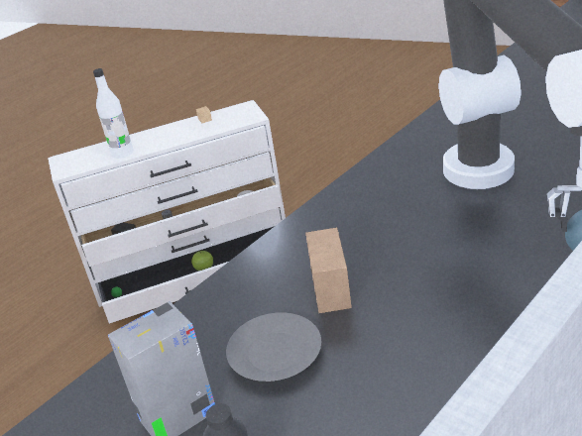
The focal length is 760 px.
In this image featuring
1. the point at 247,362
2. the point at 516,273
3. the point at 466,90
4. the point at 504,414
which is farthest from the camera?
the point at 466,90

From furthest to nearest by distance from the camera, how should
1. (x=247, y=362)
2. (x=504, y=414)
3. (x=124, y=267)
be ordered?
(x=124, y=267) > (x=247, y=362) > (x=504, y=414)

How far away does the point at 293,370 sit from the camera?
1.10 metres

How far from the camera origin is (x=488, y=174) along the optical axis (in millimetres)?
1418

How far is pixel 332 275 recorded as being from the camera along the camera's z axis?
117.4cm

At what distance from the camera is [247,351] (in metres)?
1.16

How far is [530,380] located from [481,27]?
107.9 centimetres

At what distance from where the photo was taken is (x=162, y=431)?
1.03 m

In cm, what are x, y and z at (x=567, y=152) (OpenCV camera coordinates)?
(54.7, -13.0, 150.5)

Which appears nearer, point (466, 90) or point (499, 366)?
point (499, 366)

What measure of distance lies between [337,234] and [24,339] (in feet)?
5.99

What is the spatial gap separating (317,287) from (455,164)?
0.44 m

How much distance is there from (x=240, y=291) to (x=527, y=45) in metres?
0.60

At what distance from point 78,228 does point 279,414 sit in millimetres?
1702

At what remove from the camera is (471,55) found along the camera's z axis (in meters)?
1.34

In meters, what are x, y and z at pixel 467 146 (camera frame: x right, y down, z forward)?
(0.331, -0.135, 1.425)

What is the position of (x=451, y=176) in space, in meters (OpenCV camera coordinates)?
(0.307, -0.079, 1.457)

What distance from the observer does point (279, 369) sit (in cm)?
112.2

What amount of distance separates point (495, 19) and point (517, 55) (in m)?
0.73

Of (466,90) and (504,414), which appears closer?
(504,414)

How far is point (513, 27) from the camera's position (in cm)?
116.2

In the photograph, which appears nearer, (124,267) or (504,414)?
(504,414)

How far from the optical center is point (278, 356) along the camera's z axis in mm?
1144
